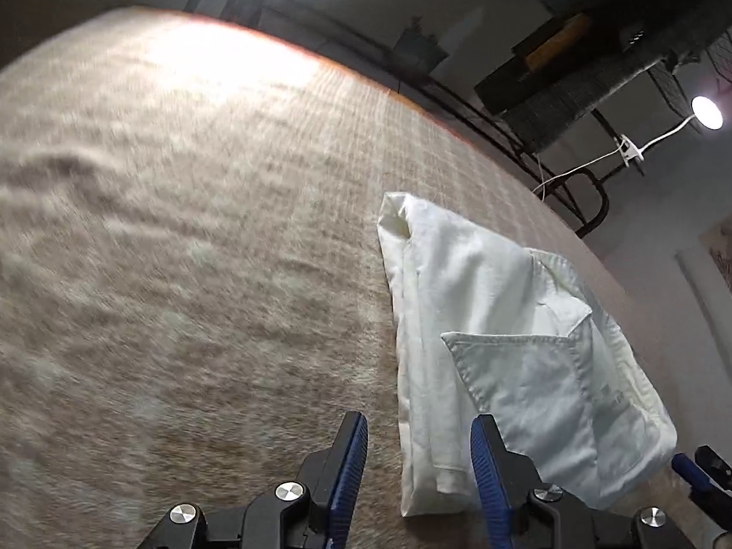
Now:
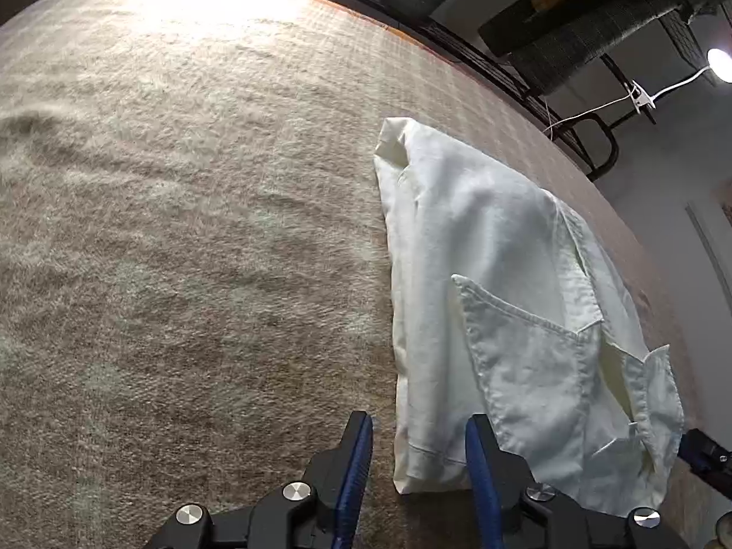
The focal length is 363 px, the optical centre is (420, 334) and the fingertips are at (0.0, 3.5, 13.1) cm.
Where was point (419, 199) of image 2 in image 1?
[421, 269]
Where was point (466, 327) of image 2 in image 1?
[461, 375]
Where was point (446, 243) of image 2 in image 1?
[444, 304]
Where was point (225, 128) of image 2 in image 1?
[250, 195]
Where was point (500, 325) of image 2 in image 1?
[493, 357]
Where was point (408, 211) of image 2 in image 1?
[412, 276]
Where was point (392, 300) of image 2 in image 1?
[397, 356]
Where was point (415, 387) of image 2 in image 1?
[417, 430]
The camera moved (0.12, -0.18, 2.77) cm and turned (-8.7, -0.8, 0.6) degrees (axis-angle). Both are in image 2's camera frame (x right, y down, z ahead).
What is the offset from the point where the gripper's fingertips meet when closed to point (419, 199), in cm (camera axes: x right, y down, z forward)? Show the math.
Match in image 1: (421, 269)
Lens distortion: too large to triangulate
Depth by eye ≈ 16.2 cm
Right of the camera ≈ 0.0 cm
Down from the camera ≈ -6.4 cm
From the fingertips = (right, down, depth) - fingertips = (0.0, -6.4, 16.2) - (0.0, 3.5, 13.1) = (0.0, -9.9, 3.1) cm
If I closed now, would that point be between the fingertips? no
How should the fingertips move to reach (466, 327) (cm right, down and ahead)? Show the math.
Match in image 1: (461, 375)
Lens distortion: small
Without the rotation = (461, 375) rotated by (8.7, 0.8, -0.6) degrees = (466, 319)
Parallax in y = 319 - 327 = -8 px, too small to triangulate
Depth by eye ≈ 13.9 cm
Right of the camera = (x - centre x) · depth / focal length = (466 - 420) · 13.9 / 363 = 1.8 cm
Down from the camera = (y - centre y) · depth / focal length = (327 - 334) · 13.9 / 363 = -0.3 cm
From the fingertips = (right, down, depth) - fingertips = (1.8, -0.3, 13.9) - (0.0, 3.5, 13.1) = (1.8, -3.8, 0.8) cm
If I closed now, would that point be between the fingertips? no
